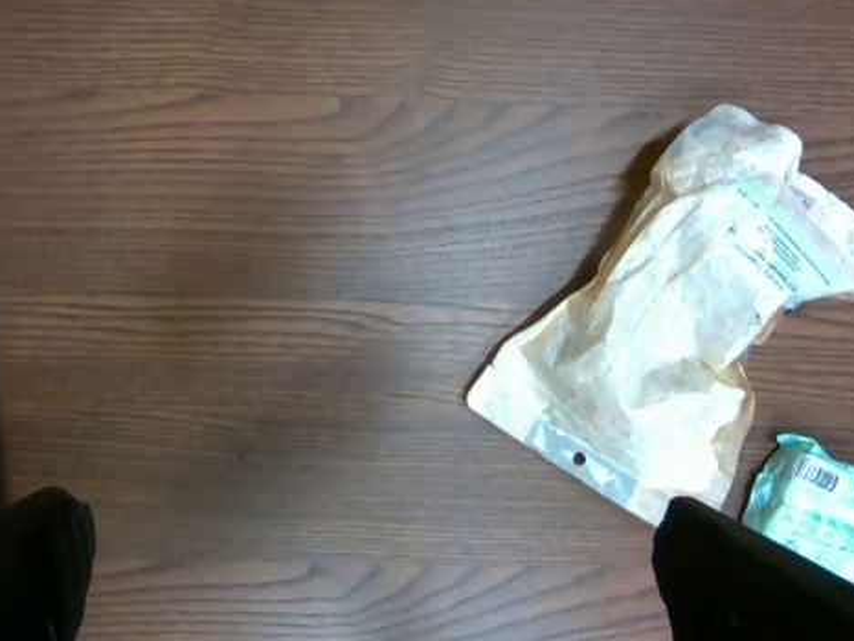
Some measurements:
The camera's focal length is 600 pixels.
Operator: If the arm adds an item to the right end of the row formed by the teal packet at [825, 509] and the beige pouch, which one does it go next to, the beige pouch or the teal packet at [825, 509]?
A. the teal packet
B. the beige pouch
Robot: A. the teal packet
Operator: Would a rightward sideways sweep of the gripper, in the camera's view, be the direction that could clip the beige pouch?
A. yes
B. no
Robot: A. yes
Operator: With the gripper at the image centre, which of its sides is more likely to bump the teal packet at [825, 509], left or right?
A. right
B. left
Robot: A. right
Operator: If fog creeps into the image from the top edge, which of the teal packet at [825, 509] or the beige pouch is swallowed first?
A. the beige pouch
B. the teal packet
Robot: A. the beige pouch
